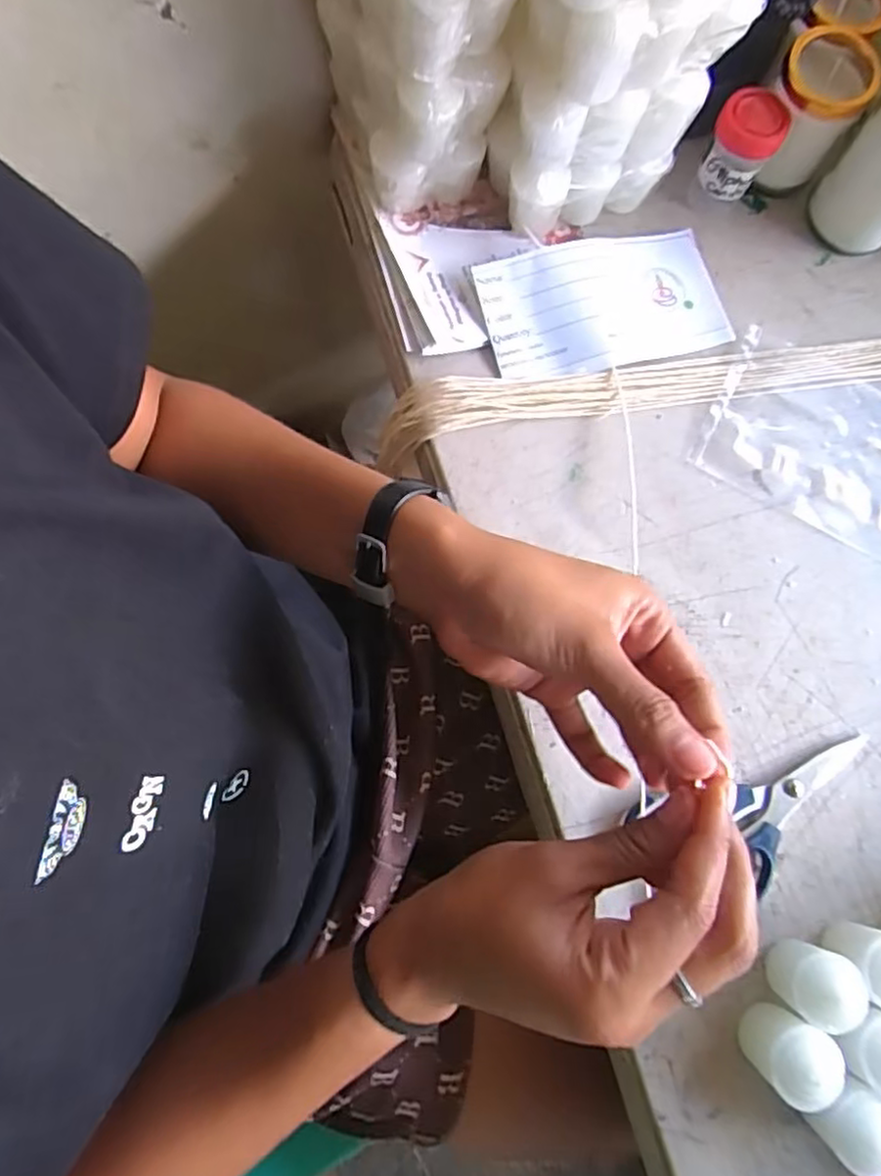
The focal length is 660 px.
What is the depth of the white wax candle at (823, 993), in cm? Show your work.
Endpoints: (766, 955), (867, 1014)
True span ≈ 6.4 cm
Span in pixels = √((867 - 766)² + (1014 - 955)²) = 117 px
Depth = focal length · true span / span in pixels = 660 · 6.4 / 117 = 36.1 cm
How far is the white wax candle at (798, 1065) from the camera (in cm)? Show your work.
Endpoints: (746, 1010), (836, 1100)
True span ≈ 6.8 cm
Span in pixels = √((836 - 746)² + (1100 - 1010)²) = 127 px
Depth = focal length · true span / span in pixels = 660 · 6.8 / 127 = 35.3 cm
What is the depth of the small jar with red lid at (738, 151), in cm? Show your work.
Endpoints: (772, 91), (711, 197)
True span ≈ 8.4 cm
Span in pixels = √((772 - 711)² + (197 - 91)²) = 122 px
Depth = focal length · true span / span in pixels = 660 · 8.4 / 122 = 45.4 cm
